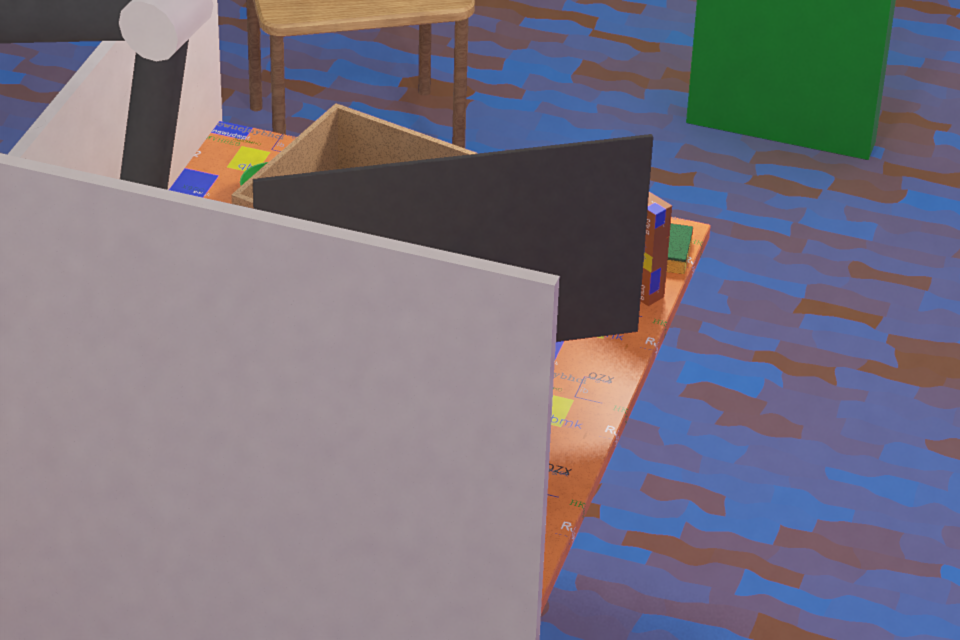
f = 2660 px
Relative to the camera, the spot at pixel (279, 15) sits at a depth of 5.34 metres.
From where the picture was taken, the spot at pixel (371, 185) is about 3.68 metres away.
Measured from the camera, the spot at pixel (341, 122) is 4.31 metres away.
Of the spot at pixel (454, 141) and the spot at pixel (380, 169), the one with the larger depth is the spot at pixel (454, 141).
